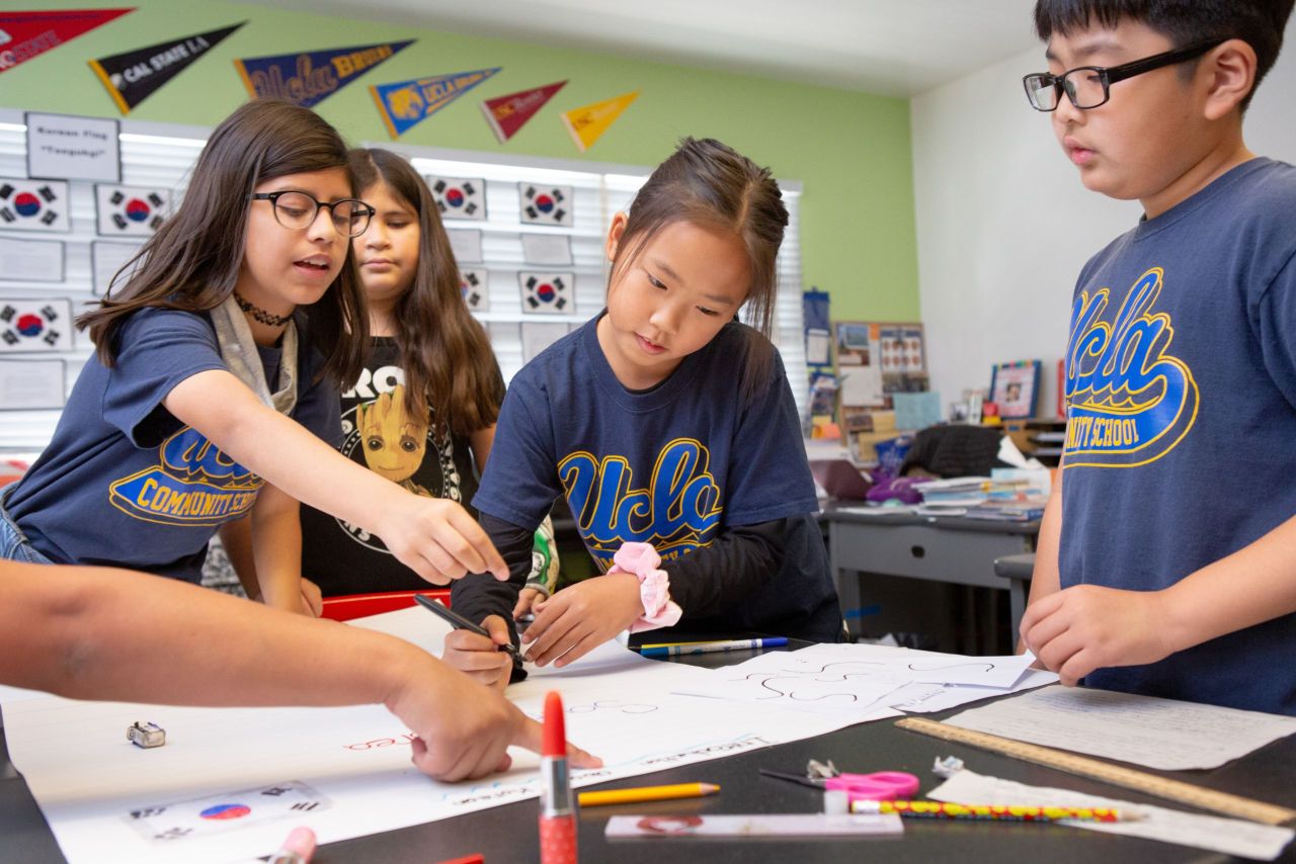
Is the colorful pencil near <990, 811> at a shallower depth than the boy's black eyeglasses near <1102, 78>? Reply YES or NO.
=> YES
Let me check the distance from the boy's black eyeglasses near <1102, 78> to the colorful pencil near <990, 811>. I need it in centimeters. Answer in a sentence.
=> The colorful pencil near <990, 811> lies at a distance from the boy's black eyeglasses near <1102, 78> of about 61.3 cm.
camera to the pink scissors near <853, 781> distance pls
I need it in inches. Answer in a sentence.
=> From where the picture was taken, the pink scissors near <853, 781> is about 38.2 in away.
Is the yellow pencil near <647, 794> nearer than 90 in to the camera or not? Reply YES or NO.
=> YES
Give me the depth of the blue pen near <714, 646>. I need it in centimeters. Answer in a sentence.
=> The estimated depth of the blue pen near <714, 646> from the camera is 146.4 cm.
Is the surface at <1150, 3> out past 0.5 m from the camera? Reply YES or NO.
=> YES
